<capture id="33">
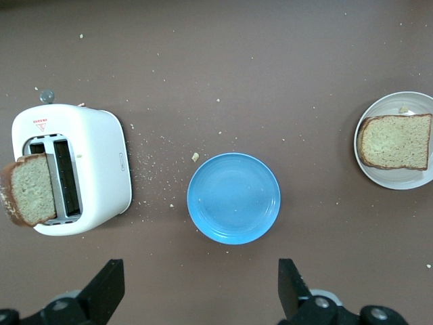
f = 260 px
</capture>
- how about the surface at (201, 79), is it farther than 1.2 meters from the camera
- No
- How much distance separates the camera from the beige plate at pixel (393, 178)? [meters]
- I'd estimate 0.543 meters.
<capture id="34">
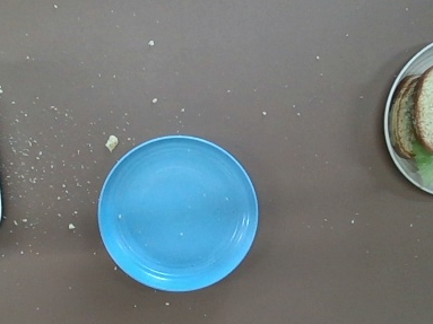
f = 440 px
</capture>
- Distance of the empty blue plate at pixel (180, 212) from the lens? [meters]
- Maybe 0.555 meters.
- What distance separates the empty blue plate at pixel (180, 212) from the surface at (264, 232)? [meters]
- 0.112 meters or so.
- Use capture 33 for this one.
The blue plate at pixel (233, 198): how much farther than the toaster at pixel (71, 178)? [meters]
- 0.131 meters.
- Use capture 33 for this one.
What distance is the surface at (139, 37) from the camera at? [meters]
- The depth is 0.557 meters.
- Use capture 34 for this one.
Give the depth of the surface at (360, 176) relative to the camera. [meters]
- 0.578 meters from the camera.
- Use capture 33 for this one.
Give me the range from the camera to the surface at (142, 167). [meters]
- About 0.583 meters from the camera.
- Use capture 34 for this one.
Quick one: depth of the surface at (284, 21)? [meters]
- I'd estimate 0.547 meters.
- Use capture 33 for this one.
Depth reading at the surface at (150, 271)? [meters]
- Somewhere near 0.605 meters.
